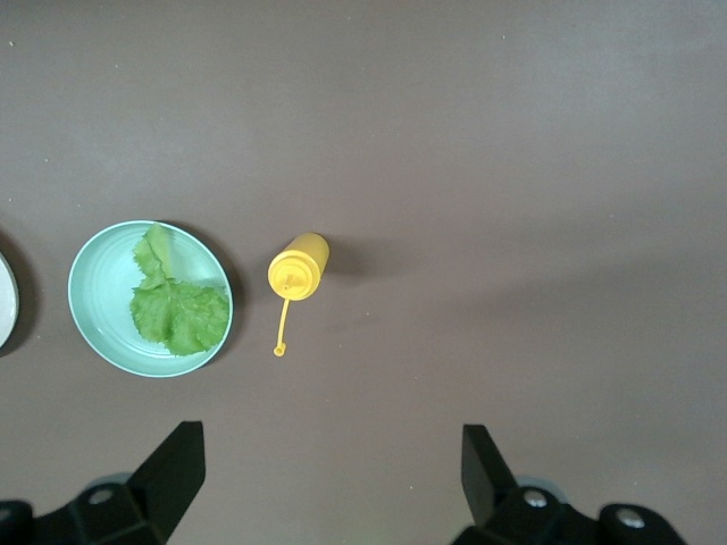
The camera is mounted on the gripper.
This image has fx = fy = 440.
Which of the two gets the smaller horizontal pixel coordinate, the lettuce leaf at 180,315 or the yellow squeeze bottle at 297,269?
the lettuce leaf
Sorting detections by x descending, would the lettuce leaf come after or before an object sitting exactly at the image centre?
after
